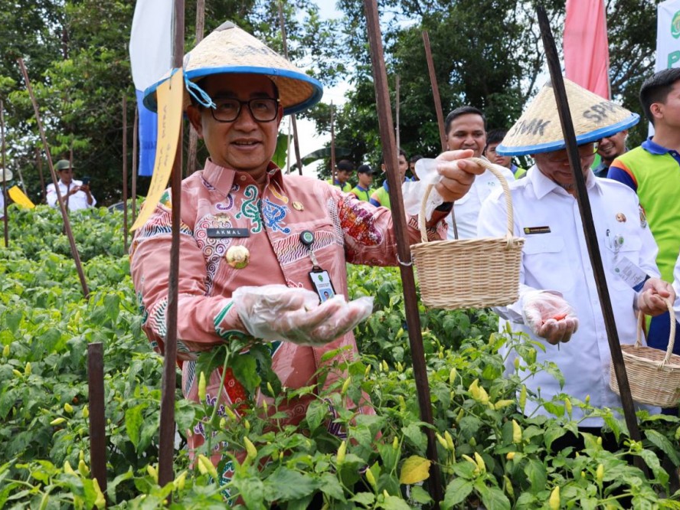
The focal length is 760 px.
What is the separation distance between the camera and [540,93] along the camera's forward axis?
8.36 ft

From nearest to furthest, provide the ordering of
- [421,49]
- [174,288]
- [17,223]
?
[174,288] → [17,223] → [421,49]

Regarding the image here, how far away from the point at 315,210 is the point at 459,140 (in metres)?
2.95

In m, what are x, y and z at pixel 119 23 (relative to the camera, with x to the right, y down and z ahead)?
(-4.96, -5.22, 17.12)

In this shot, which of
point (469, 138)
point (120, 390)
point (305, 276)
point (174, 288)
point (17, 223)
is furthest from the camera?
point (17, 223)

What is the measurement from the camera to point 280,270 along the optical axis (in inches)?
72.5

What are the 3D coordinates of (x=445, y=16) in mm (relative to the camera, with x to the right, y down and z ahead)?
(2419, -5477, 17325)

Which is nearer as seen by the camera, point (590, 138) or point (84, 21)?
point (590, 138)

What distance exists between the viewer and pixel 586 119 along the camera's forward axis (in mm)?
2361

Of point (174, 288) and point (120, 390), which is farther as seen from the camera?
point (120, 390)

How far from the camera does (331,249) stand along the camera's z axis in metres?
1.94

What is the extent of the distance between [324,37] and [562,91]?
1625 cm

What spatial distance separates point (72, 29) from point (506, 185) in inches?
789

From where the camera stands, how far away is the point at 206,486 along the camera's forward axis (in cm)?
125

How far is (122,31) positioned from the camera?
1708 cm

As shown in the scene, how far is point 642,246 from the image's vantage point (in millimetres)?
2590

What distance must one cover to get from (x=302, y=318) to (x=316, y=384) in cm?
50

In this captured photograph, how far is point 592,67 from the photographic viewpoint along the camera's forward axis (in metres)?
5.18

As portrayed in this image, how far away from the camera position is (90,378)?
4.08ft

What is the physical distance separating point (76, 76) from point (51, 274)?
13.0m

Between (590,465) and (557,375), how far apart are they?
35 centimetres

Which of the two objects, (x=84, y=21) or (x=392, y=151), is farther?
(x=84, y=21)

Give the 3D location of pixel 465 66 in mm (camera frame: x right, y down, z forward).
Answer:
(2870, -4299, 17177)
